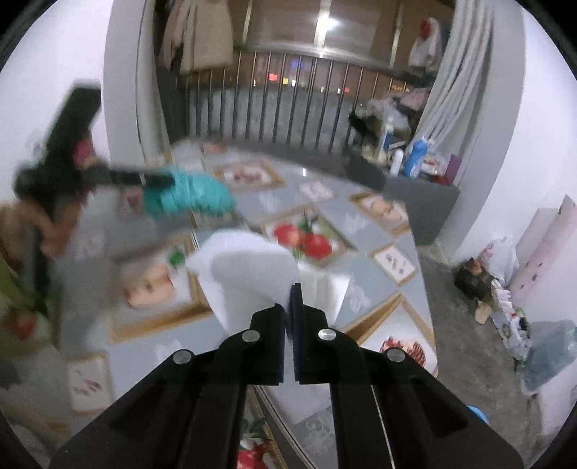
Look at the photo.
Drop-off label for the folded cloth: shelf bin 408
Let me know the depth of the spot near (x=188, y=197). (in inches) Answer in JSON.
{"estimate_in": 8.5}

Depth estimate for the point at (x=122, y=308), please. (in inches) Answer in JSON.
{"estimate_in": 7.4}

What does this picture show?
It shows a cluttered room where dark robotic grippers are working around cloth items on a table with a fruit-patterned covering.

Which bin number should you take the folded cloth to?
Bin 408

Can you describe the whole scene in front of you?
You are looking over a table with a patterned covering of framed fruit and flower pictures, with a crumpled white cloth lying on it. A black gripper is at the bottom of the view, and another dark arm on the left is near a teal cloth. Behind the table are a railing, pale curtains, hanging clothes and some bottles, with more items on the floor to the right.

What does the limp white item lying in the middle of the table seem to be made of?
Soft fabric

